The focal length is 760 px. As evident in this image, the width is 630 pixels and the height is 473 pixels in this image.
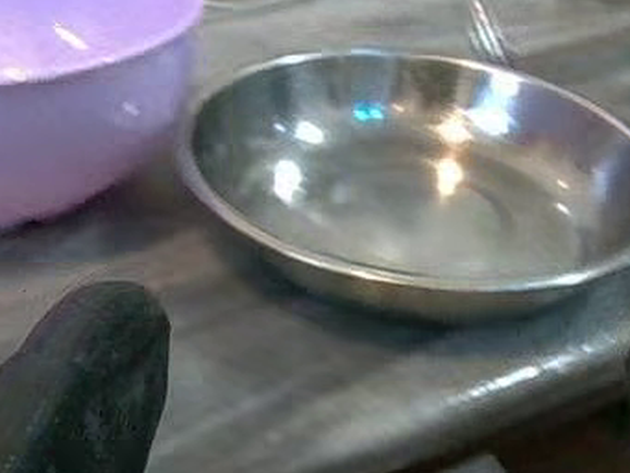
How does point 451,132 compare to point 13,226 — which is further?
point 451,132

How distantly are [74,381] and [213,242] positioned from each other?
0.156m

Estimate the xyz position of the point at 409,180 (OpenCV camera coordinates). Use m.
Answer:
(0.033, -0.019, 0.259)

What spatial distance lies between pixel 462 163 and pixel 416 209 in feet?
0.103

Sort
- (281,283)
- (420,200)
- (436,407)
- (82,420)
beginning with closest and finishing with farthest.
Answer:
(82,420)
(436,407)
(281,283)
(420,200)

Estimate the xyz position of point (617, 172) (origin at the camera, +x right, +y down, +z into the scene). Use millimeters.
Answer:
(104, -22, 254)

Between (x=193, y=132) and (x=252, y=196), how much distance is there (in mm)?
27

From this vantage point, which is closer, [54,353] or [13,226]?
[54,353]

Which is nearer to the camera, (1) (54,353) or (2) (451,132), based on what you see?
(1) (54,353)

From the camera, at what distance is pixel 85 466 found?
7.2 centimetres

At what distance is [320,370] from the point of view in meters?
0.188

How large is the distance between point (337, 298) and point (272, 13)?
0.813 feet

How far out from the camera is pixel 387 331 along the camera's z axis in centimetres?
20.2

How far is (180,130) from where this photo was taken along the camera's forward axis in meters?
0.231

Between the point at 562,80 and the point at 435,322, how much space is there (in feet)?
0.627

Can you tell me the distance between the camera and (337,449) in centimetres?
17.4

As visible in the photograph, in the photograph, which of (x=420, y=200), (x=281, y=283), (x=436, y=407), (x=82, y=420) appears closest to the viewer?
(x=82, y=420)

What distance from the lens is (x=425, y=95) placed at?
28.6cm

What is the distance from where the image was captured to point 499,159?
0.270 m

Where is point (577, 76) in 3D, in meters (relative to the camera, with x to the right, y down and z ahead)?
(0.125, -0.076, 0.356)

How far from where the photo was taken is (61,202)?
0.231m

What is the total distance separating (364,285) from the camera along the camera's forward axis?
0.198m

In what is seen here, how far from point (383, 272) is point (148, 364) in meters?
0.110
